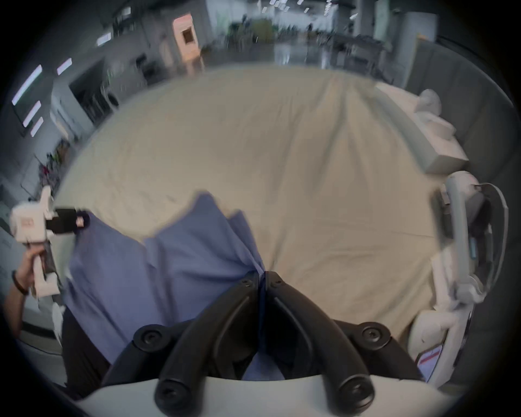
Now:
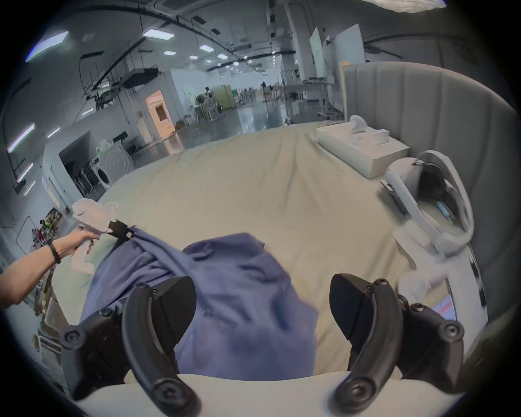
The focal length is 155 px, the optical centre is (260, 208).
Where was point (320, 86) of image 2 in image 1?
[374, 48]
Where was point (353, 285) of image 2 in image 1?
on the gripper
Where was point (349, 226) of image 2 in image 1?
[396, 228]
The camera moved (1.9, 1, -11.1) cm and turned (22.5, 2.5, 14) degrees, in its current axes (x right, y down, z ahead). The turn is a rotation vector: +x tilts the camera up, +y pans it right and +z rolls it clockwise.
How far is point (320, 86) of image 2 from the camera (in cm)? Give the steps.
Match in image 1: (374, 48)
Lens distortion: too large to triangulate
Estimated depth ≈ 223.2 cm
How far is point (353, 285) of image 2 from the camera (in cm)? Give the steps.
Match in image 1: it moves with the camera, so can't triangulate
Estimated depth ≈ 7.2 cm
